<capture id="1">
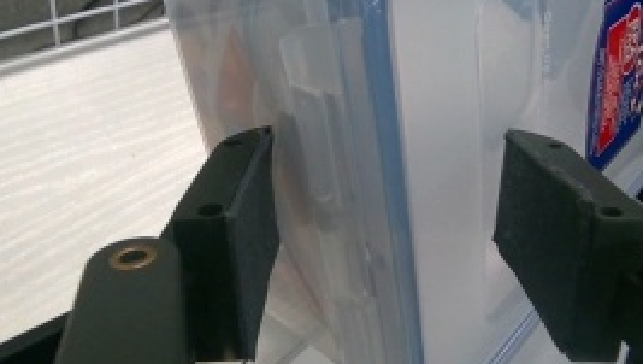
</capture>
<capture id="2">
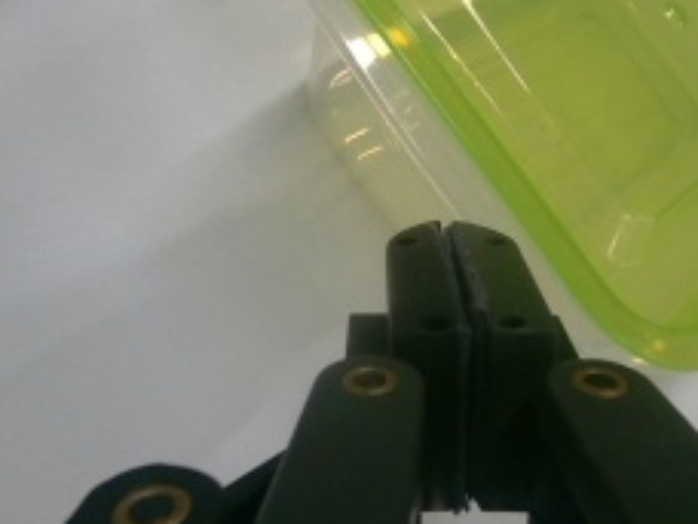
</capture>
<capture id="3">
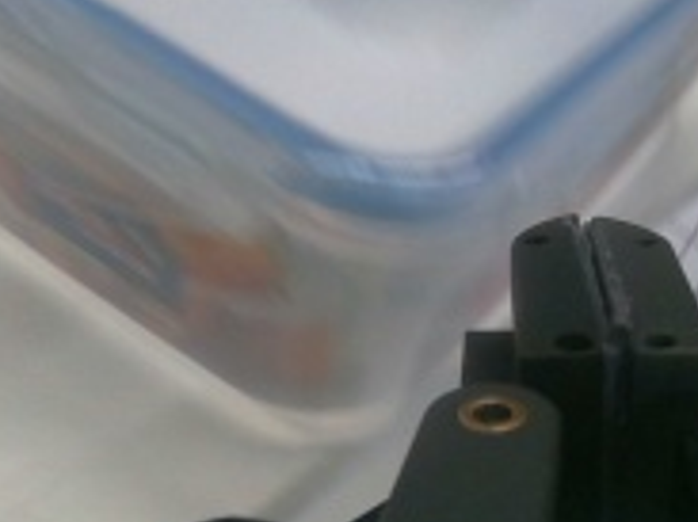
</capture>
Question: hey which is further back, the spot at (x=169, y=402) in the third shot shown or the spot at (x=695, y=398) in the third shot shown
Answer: the spot at (x=169, y=402) in the third shot shown

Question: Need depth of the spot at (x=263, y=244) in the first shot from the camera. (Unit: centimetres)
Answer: 9.6 centimeters

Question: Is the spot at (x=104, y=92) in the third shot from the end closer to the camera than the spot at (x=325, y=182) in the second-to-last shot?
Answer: no

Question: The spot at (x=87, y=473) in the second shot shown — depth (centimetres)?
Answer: 11.4 centimeters

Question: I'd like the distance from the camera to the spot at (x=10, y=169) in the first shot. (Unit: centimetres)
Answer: 18.2 centimeters

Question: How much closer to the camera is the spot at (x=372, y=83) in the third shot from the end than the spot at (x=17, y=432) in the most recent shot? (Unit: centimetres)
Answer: 27.2 centimeters

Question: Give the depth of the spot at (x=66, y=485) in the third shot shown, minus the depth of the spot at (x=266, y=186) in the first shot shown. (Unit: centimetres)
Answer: 24.5 centimeters

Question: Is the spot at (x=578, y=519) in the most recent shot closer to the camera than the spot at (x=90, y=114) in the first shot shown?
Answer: yes

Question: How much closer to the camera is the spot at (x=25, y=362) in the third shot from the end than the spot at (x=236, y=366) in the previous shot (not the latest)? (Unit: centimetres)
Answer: 5.9 centimeters

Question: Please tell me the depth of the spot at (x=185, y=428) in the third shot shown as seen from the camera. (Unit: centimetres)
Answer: 36.8 centimeters

